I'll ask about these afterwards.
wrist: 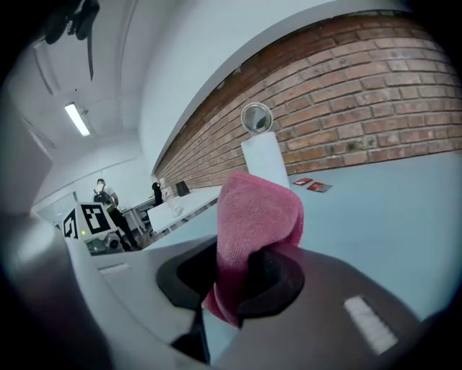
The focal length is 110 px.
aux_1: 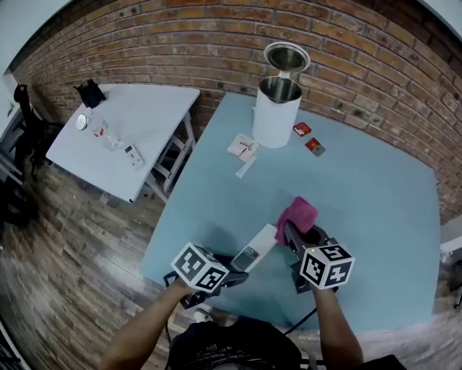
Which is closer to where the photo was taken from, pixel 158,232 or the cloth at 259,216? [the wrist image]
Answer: The closer one is the cloth at 259,216.
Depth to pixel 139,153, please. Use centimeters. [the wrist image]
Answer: That's 285.4 centimetres.
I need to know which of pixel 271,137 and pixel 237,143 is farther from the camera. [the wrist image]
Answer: That would be pixel 237,143.
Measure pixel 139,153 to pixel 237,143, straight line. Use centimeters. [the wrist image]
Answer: Somewhere around 378.0 centimetres.
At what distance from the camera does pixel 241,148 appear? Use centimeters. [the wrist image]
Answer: Pixel 241,148 sits about 68.3 centimetres away.
